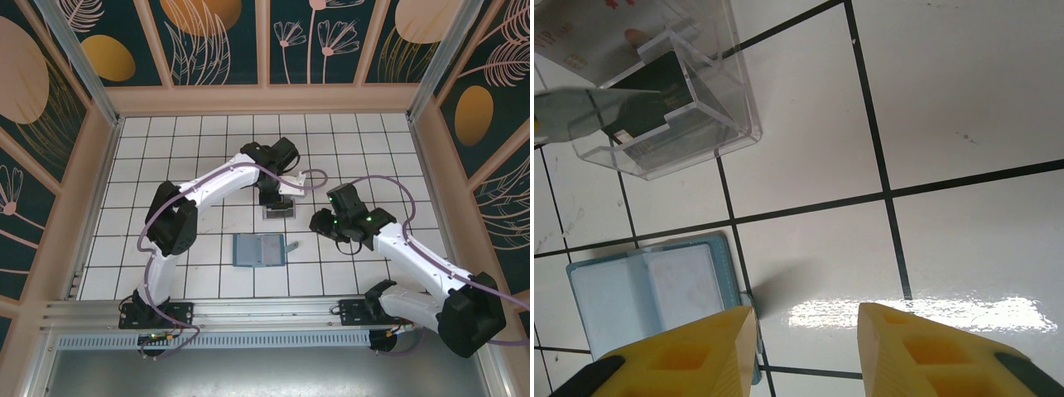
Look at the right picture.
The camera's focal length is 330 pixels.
Operator: Of the two, the spot at pixel (823,44) and the spot at pixel (722,302), which is closest to the camera?
[1] the spot at pixel (722,302) [2] the spot at pixel (823,44)
Robot: [2] the spot at pixel (823,44)
Operator: which of the black card seen at (658,82) and the spot at pixel (603,78) does the camera see from farther away
[1] the spot at pixel (603,78) [2] the black card seen at (658,82)
Robot: [1] the spot at pixel (603,78)
Operator: I'd like to know the distance between the spot at pixel (1019,360) and the black card seen at (658,82).
[1] 386 millimeters [2] 86 millimeters [3] 183 millimeters [4] 41 millimeters
Robot: [3] 183 millimeters
Operator: Tell me how far into the scene the spot at pixel (1019,360) sits, measured from the camera.
[1] 145 millimeters [2] 93 millimeters [3] 227 millimeters [4] 59 millimeters
Robot: [4] 59 millimeters
Operator: For this image, determine the depth of the spot at pixel (793,74).
[1] 178 millimeters [2] 289 millimeters
Robot: [1] 178 millimeters
Operator: Work out how far the spot at pixel (823,44) is from the spot at pixel (890,204).
[1] 61 millimeters [2] 89 millimeters
Robot: [2] 89 millimeters
